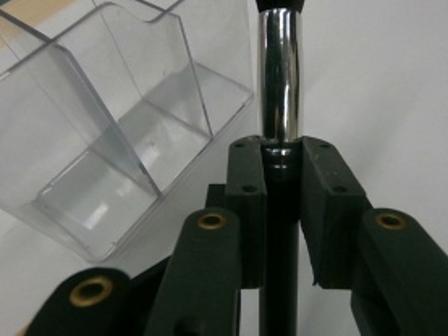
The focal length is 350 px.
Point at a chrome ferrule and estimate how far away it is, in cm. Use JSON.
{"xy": [280, 60], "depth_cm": 8.4}
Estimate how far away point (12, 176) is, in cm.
10.0
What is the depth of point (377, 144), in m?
0.183
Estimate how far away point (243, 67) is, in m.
0.182
